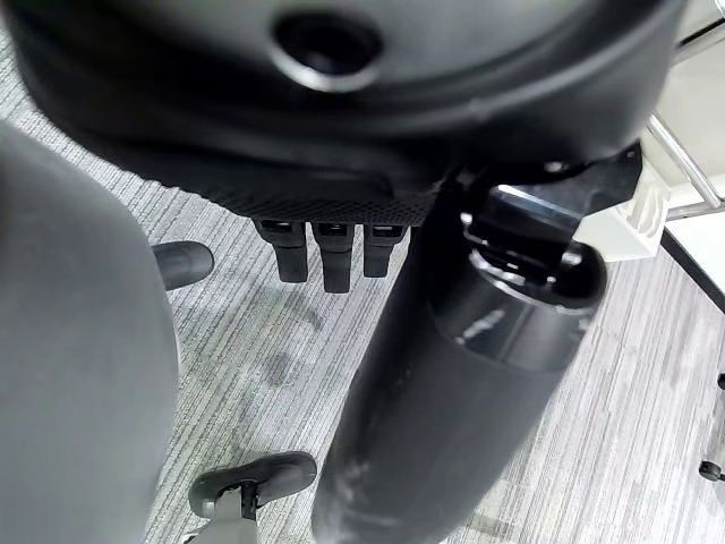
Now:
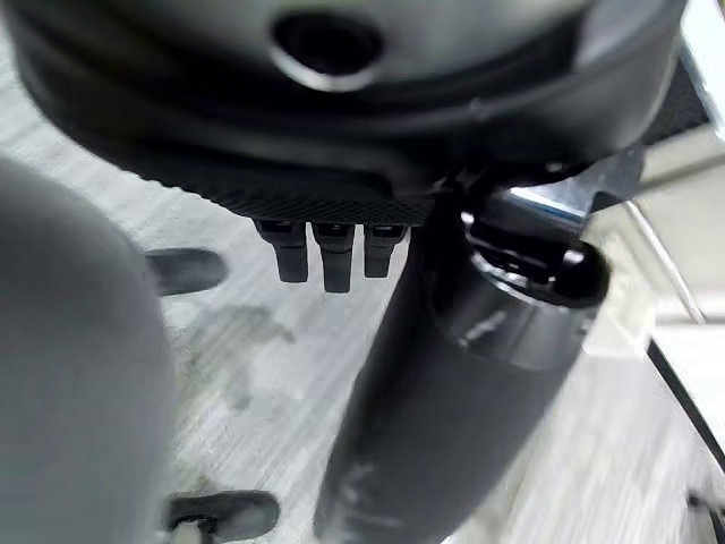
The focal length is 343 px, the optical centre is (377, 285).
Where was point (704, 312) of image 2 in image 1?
[720, 195]
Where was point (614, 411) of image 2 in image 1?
[634, 313]
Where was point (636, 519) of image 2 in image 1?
[668, 410]
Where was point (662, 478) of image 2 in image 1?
[692, 367]
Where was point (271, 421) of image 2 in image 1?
[290, 387]
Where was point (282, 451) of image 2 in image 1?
[307, 411]
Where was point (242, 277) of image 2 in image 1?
[227, 258]
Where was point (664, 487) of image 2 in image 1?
[695, 375]
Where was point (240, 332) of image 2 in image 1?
[239, 312]
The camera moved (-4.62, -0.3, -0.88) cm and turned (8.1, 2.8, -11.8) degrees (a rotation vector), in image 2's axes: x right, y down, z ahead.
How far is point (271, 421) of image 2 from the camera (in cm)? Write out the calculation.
Match in image 1: (290, 387)
Lens distortion: small
With the camera's turn undone = (290, 387) rotated by (-8.1, -2.8, 11.8) degrees = (241, 421)
Disparity in x = 241 - 271 = -30 px
Pixels from centre = 241 - 377 = -136 px
Depth = (focal length * move right - pixels from centre * move ahead) / disparity = (343 * (-4.62) - (-136) * (-0.88)) / (-30) = (-1584.66 - 119.68) / (-30) = -1704.34 / (-30) = 56.8 cm
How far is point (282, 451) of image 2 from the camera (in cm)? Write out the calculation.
Match in image 1: (307, 411)
Lens distortion: small
With the camera's turn undone = (307, 411) rotated by (-8.1, -2.8, 11.8) degrees = (253, 451)
Disparity in x = 253 - 282 = -29 px
Pixels from centre = 253 - 377 = -124 px
Depth = (focal length * move right - pixels from centre * move ahead) / disparity = (343 * (-4.62) - (-124) * (-0.88)) / (-29) = (-1584.66 - 109.12) / (-29) = -1693.78 / (-29) = 58.4 cm
